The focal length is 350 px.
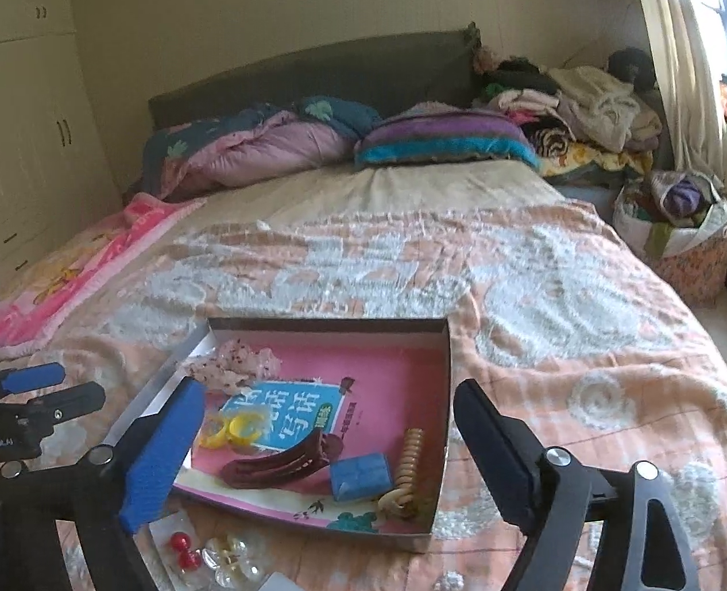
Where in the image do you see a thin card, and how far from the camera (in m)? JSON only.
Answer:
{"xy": [171, 530], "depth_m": 0.207}

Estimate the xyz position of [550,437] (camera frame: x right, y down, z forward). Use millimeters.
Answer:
(160, 119, 250)

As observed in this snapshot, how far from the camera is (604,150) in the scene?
4.048 feet

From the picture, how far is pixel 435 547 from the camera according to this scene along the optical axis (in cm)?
19.6

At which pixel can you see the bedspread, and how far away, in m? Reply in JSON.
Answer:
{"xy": [591, 350], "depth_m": 0.322}

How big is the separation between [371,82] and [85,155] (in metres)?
2.249

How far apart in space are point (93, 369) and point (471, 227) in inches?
26.88

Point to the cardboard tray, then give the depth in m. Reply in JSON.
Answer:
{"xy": [447, 373], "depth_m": 0.308}

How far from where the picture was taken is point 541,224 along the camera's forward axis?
0.599m

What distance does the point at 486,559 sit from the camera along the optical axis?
7.06 inches

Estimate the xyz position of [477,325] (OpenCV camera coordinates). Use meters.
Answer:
(0.132, 0.034, 0.393)

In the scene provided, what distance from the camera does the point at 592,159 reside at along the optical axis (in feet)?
4.096

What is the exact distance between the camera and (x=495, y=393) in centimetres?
30.1

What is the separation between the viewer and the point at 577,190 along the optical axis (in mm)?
1281

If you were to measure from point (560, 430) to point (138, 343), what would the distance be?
1.793 ft

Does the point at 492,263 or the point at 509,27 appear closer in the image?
the point at 492,263

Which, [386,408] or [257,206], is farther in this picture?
[257,206]

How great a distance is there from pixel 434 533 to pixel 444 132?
113.5cm

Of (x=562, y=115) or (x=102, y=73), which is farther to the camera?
(x=102, y=73)

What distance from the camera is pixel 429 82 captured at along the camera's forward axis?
5.494 feet
